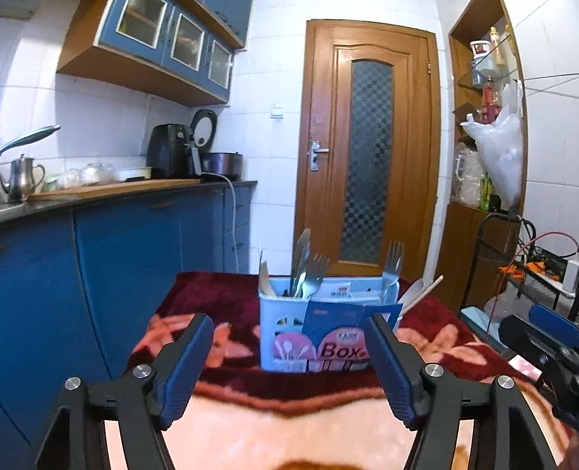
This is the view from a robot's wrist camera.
Does point [255, 146] lie beyond 2.4 m of the camera? no
So how far away from us is point [357, 96] in this picture? (in metres) It's about 1.398 m away.
I need to know which is nearer the camera, point [178, 445] or point [449, 58]. point [178, 445]
Depth-wise, point [482, 333] or point [184, 167]: which comes first? Point [482, 333], it seems.
